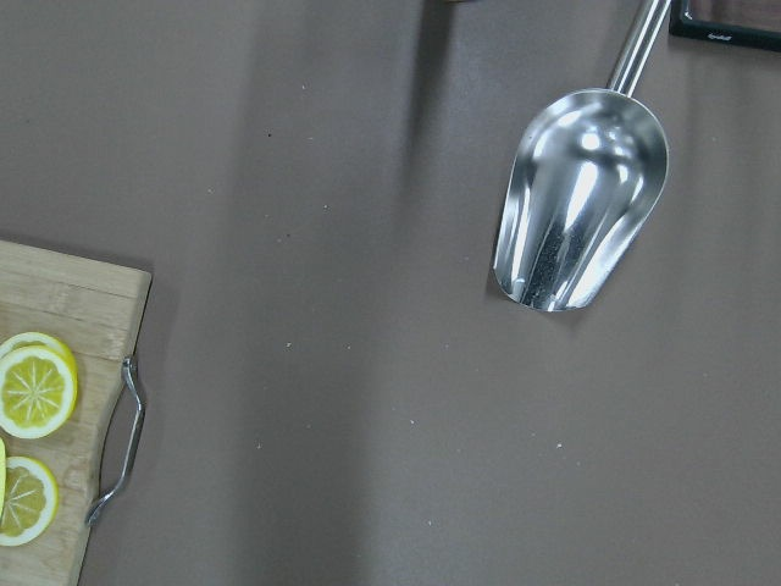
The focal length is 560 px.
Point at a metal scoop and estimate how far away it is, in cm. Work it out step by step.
Location: (585, 202)
Endpoints: (528, 128), (666, 177)
Apparent span = √((666 − 528)² + (177 − 128)²) = 146 px
Actual span ≈ 9.8 cm
Depth = focal length × actual span / apparent span = 560 × 9.8 / 146 = 37.6 cm
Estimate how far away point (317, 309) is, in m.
0.407
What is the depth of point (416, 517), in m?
0.393
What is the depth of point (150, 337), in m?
0.407
